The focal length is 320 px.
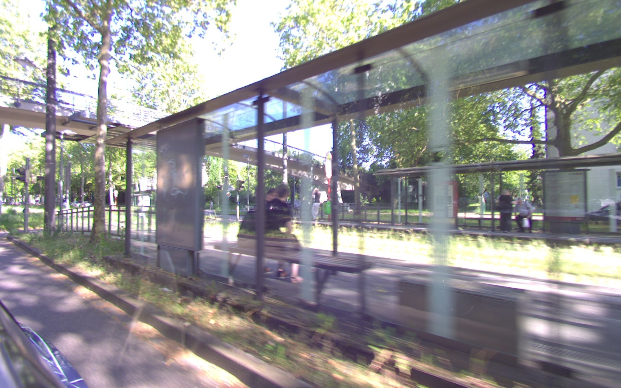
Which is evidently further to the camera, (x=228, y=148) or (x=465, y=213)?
(x=228, y=148)

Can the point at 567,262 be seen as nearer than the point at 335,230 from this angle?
No

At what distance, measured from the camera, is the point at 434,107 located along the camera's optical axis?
2.34m

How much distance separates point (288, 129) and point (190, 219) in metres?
2.26

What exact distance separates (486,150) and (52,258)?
46937 mm

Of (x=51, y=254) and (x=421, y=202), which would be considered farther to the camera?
(x=421, y=202)

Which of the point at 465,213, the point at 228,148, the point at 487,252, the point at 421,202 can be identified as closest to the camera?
the point at 465,213

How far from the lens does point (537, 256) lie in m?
7.17

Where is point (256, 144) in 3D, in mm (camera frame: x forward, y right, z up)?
(3579, -547, 529)

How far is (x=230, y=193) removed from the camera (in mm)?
4109

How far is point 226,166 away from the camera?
164 inches

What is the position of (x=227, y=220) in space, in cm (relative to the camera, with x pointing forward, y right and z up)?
(411, -99, -34)

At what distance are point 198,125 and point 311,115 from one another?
212cm

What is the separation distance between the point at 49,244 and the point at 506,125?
23.9 m

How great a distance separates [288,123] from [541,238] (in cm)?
871

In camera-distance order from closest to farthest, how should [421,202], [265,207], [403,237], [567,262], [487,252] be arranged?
[265,207] → [567,262] → [487,252] → [403,237] → [421,202]

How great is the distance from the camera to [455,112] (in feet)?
7.27

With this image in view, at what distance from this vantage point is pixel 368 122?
2705 millimetres

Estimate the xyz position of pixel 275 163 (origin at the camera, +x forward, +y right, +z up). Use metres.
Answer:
(3.50, -0.32, 0.32)

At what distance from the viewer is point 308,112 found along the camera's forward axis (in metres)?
3.27

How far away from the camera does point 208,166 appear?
4.68m

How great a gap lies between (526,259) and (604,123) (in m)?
29.1

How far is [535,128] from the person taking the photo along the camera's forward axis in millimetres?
23762
